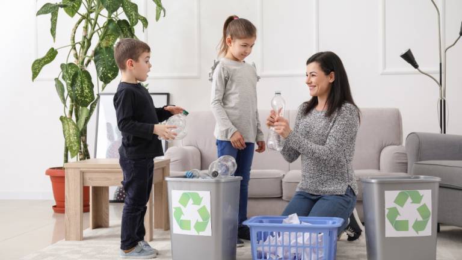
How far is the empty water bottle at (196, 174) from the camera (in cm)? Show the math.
Edges: (184, 175), (210, 175)
True size ≈ 11.3 cm
Size in pixels = 210 - 184 = 26 px
Focal length ≈ 520 px
Depth = focal length × true size / size in pixels = 520 × 11.3 / 26 = 226.0 cm
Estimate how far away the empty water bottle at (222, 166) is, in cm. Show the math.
Edges: (208, 166), (237, 166)
True size ≈ 13.9 cm
Size in pixels = 237 - 208 = 29 px
Depth = focal length × true size / size in pixels = 520 × 13.9 / 29 = 249.2 cm
